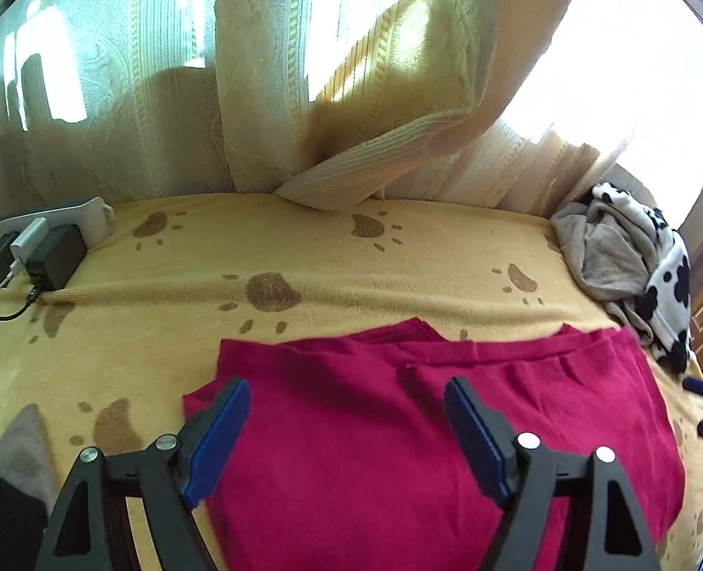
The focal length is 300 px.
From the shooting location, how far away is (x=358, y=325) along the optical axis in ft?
0.730

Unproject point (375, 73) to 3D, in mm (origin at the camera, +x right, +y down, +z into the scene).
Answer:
(20, -169, 195)

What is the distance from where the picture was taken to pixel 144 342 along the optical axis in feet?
0.590

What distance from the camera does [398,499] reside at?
0.401ft

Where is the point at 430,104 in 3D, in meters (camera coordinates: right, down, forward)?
(0.062, -0.144, 0.199)

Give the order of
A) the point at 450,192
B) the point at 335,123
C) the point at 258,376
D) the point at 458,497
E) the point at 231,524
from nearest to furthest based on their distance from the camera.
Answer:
the point at 231,524 → the point at 458,497 → the point at 258,376 → the point at 335,123 → the point at 450,192

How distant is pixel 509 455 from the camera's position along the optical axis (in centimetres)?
6.3

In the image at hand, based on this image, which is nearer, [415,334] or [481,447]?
[481,447]

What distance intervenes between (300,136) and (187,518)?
0.948 feet

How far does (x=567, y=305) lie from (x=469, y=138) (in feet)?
0.745

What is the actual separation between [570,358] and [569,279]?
0.526ft

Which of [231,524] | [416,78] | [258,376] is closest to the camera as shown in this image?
[231,524]

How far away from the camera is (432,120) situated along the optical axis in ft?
0.621

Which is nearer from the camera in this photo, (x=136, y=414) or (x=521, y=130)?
(x=136, y=414)

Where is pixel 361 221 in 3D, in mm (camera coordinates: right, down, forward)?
(11, -70, 321)

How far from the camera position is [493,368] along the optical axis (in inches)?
8.18

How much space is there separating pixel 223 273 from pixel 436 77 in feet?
0.761

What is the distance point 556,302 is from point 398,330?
0.701ft

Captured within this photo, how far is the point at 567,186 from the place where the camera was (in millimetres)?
374

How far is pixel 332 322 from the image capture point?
22.2 cm

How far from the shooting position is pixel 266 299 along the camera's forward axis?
0.225 meters

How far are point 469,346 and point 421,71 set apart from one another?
0.219m

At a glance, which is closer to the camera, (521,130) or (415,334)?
(415,334)
